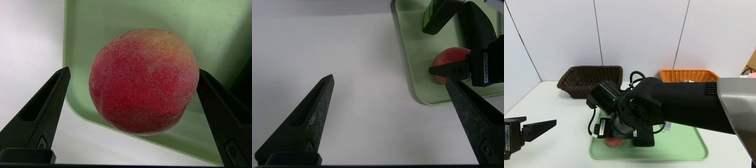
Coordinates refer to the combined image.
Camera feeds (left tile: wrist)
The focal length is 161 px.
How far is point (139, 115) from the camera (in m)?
0.080
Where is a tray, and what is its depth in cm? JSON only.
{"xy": [154, 9], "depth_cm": 12.7}
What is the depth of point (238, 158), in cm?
6.9
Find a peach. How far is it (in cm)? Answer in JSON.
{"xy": [144, 81], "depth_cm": 7.9}
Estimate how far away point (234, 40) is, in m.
0.117
